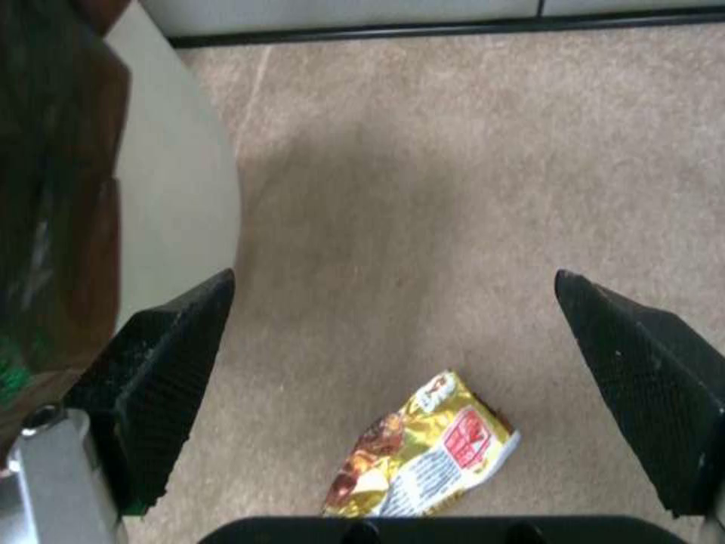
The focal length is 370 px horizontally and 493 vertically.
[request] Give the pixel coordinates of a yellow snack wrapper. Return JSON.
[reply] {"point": [423, 458]}
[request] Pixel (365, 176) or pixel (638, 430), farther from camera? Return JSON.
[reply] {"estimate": "pixel (365, 176)"}
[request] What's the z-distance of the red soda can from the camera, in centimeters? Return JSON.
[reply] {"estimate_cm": null}
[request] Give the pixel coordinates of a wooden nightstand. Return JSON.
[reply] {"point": null}
